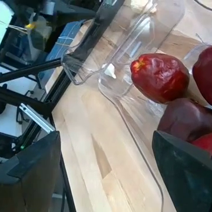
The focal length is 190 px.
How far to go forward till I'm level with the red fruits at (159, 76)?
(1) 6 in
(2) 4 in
(1) 6 in
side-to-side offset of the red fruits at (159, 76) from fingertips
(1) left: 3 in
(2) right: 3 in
(2) right: 3 in
